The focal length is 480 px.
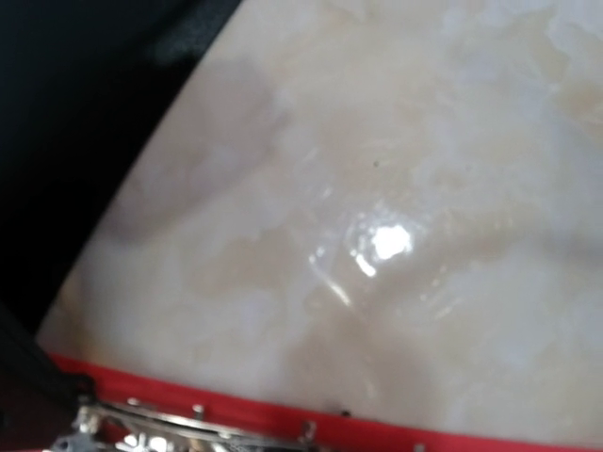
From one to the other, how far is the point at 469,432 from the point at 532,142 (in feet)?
0.227

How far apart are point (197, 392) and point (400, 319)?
0.050 m

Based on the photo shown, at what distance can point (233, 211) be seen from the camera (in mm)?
116

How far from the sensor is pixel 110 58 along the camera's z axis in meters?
0.127

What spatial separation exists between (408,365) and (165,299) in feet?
0.195

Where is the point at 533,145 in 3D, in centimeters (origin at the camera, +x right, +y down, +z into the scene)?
(5.7, -2.0, 10.8)

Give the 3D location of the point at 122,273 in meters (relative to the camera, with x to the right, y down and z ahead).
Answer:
(-0.044, 0.012, 0.117)

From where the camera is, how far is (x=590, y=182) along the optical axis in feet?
0.342

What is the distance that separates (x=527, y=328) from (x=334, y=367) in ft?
0.146

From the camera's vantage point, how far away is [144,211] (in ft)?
0.394

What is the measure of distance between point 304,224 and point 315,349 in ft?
0.095

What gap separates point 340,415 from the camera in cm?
10.2

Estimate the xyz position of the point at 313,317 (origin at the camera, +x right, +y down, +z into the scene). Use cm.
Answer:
(0.4, 2.1, 10.8)

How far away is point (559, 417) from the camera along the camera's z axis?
9.5cm

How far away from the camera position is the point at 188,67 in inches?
4.99

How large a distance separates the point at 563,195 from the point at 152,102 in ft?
0.354

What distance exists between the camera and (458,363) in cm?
10.1

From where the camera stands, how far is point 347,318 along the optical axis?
107 millimetres
